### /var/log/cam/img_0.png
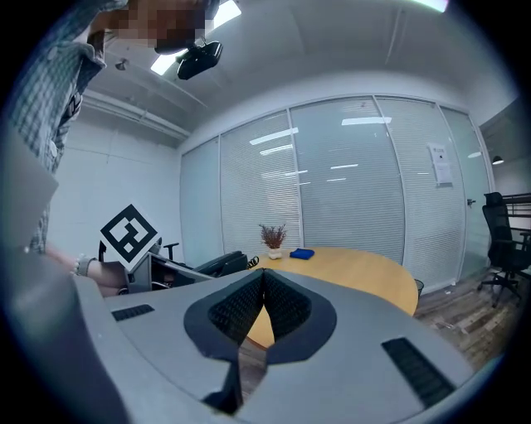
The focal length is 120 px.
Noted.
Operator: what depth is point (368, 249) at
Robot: 1.0m, roughly.
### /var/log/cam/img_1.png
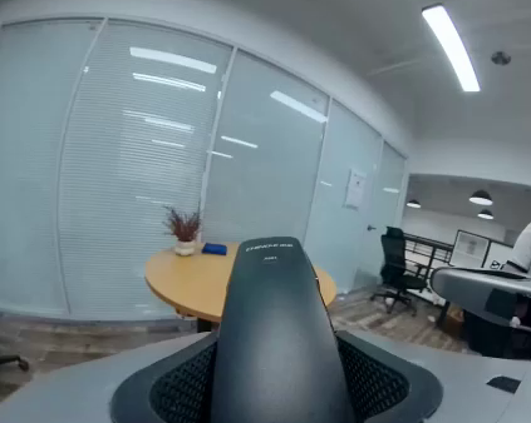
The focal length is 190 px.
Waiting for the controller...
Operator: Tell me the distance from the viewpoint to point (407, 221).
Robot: Roughly 5.1m.
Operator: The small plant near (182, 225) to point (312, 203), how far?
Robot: My estimate is 1.3m.
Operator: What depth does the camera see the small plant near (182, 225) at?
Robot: About 0.9m.
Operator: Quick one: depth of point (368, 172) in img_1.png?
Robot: The depth is 2.3m.
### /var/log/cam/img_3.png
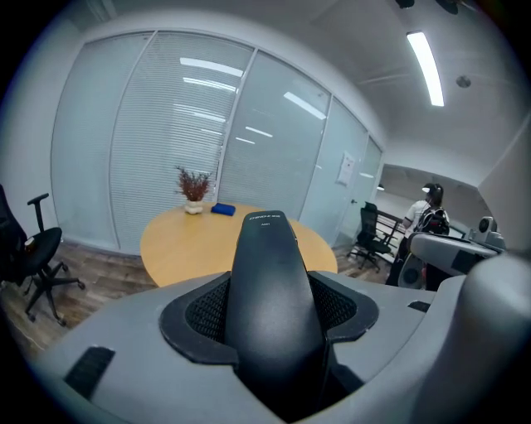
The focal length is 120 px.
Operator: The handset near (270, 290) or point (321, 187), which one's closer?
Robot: Going with the handset near (270, 290).
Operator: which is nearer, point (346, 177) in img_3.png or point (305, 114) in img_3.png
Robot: I'd say point (305, 114) in img_3.png.
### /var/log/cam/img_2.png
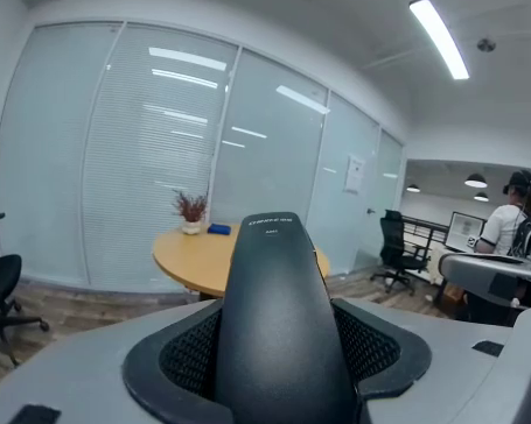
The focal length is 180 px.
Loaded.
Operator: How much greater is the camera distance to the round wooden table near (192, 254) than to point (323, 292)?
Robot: It's 0.7m farther away.
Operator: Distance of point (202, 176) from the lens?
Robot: Somewhere near 1.4m.
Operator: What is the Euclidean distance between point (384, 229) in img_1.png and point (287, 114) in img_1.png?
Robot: My estimate is 2.3m.
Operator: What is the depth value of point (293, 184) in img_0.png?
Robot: It's roughly 1.3m from the lens.
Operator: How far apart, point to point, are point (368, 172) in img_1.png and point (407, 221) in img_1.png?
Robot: approx 4.2m
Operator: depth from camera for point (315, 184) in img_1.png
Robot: The depth is 1.9m.
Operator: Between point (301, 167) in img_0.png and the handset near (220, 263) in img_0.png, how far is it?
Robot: Just about 1.2m.
